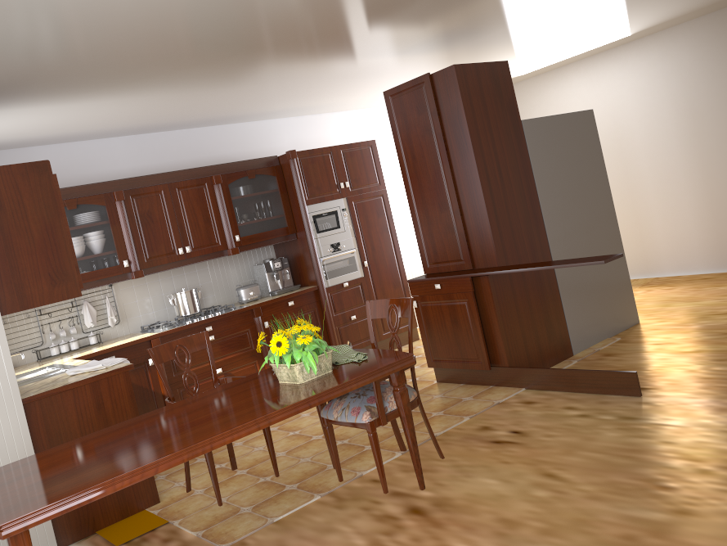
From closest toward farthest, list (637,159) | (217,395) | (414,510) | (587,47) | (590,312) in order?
(217,395) → (414,510) → (590,312) → (587,47) → (637,159)

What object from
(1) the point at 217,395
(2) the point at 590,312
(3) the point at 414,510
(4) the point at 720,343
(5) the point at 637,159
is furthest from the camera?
(5) the point at 637,159

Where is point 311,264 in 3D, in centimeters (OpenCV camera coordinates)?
(-47, -8, 649)

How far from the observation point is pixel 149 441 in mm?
2547

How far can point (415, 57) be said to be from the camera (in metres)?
5.55

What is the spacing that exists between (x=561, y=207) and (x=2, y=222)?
3710 mm

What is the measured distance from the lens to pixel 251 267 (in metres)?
6.76

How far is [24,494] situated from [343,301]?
451cm

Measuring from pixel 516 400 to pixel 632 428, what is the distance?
0.98m

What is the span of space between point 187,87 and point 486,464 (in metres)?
3.08

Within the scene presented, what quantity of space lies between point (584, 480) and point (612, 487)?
149mm

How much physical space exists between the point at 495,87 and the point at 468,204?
85 centimetres

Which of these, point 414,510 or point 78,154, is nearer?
point 414,510

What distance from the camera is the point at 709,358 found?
4.51m

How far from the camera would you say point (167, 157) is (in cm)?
634

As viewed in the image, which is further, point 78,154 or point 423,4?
point 78,154

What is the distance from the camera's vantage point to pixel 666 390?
163 inches

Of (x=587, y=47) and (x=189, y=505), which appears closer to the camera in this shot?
(x=189, y=505)

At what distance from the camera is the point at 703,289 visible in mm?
6517

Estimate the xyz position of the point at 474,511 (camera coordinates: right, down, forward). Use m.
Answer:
(0.48, 1.03, 3.20)

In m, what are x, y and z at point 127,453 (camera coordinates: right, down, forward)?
(-0.79, 0.60, 2.46)

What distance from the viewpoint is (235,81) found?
496cm

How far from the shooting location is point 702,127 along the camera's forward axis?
6.91 meters
